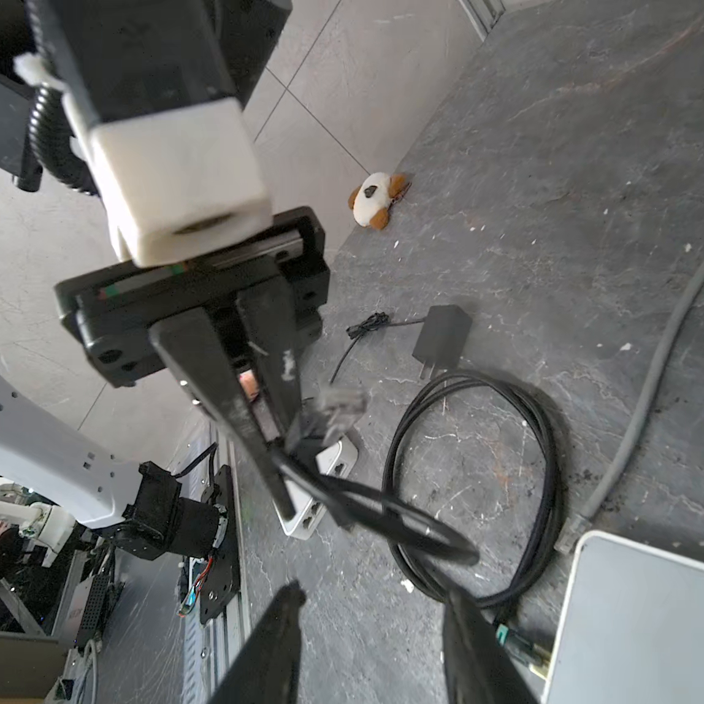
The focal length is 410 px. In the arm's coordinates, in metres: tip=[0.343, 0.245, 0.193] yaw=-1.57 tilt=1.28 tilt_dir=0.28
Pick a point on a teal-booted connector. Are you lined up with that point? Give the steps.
Teal-booted connector: pixel (525, 652)
Spot straight below the gripper: (608, 669)
Error right in the image ~ -0.040 m
Error up in the image ~ 0.010 m
Image right, in the arm's axes = (cos(yaw), sin(yaw)) = (cos(-1.57), sin(-1.57)) = (0.001, -1.000)
Image up, in the arm's axes = (-sin(yaw), cos(yaw)) = (1.000, 0.001)
Move = error right * image right + error up * image up = -0.040 * (0.001, -1.000) + 0.010 * (1.000, 0.001) = (0.010, 0.040) m
New position = tip + move = (0.343, 0.245) + (0.010, 0.040) = (0.353, 0.285) m
Length of the move = sqrt(0.010**2 + 0.040**2) = 0.041 m
Lined up (within 0.02 m)? 0.041 >= 0.02, so no
